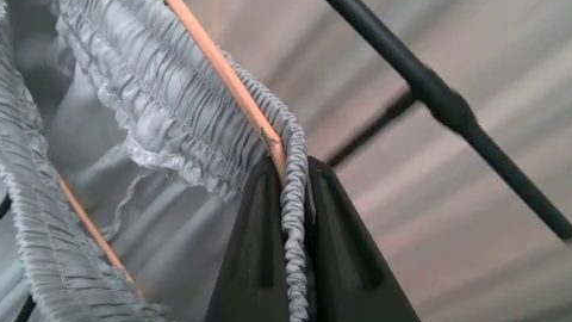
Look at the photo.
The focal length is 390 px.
Quick one: depth of the spot at pixel (x=546, y=74)? Give it in centimetres. Number only.
Answer: 107.5
How distant is the spot at pixel (x=510, y=138) from the spot at pixel (x=546, y=74)? Give it in centimetres. Number only.
Answer: 19.0
Is the spot at pixel (x=523, y=80) or the spot at pixel (x=502, y=267) the nearer one?
Answer: spot at pixel (x=523, y=80)
At what distance from the camera does the spot at pixel (x=510, y=138) appear? Give it in centimetres. Number only.
Answer: 116.0
Camera distance of the spot at pixel (x=442, y=149)? Give it in centimetres. Number only.
Answer: 123.3
the depth at the spot at pixel (x=552, y=104)? Give it in centimetres. Number only.
Answer: 110.0
What depth would a depth sensor at the camera report for the spot at pixel (x=503, y=116)? Give it in centimetres. Number only.
Answer: 114.4
